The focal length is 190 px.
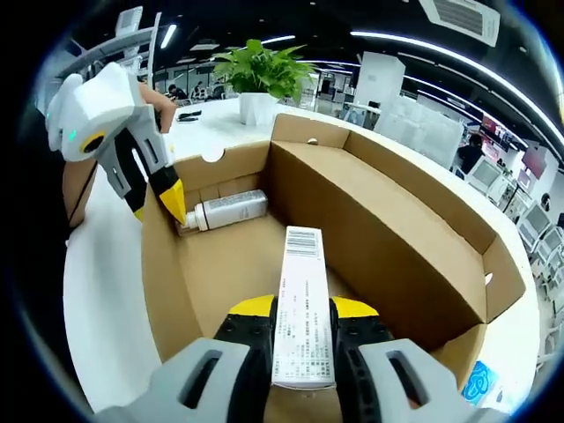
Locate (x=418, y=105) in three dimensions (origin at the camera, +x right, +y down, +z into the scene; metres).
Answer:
(0.631, -0.572, 0.668)

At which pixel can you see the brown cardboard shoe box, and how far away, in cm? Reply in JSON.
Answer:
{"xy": [388, 220], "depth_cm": 13.5}

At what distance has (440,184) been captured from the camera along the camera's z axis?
0.193 m

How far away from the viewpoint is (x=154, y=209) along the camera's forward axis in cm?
13.3

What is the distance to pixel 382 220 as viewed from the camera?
0.433 feet

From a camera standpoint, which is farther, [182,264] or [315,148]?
[315,148]

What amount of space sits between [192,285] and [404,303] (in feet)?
0.644

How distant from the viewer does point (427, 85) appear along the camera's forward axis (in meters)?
3.136

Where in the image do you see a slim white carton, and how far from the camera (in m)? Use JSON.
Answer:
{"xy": [302, 308], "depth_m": 0.089}

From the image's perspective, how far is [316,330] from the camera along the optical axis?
0.259ft

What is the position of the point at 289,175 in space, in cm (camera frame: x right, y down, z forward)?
(-0.7, -4.7, 21.2)

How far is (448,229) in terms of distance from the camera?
16.9 cm

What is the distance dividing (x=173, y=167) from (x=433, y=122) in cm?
102.7

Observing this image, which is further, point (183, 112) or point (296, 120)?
point (183, 112)

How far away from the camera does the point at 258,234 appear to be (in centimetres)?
22.1

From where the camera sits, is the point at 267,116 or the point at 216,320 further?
the point at 267,116

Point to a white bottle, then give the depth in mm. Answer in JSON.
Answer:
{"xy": [227, 210], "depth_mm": 212}

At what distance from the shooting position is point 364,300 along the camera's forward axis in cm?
16.3

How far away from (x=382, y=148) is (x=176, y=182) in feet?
0.951

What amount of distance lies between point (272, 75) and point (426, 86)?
558.9 cm
